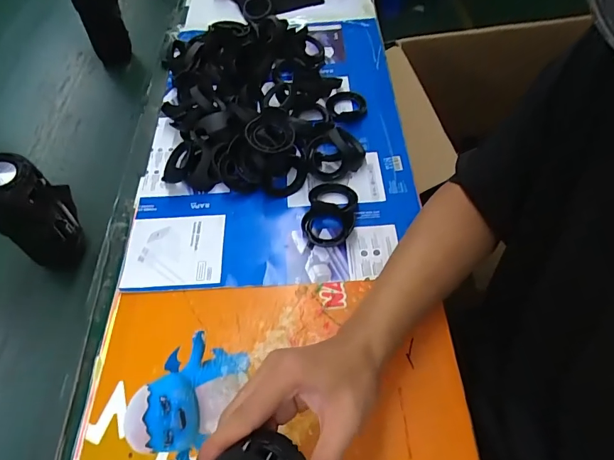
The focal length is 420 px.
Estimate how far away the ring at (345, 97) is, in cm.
63.3
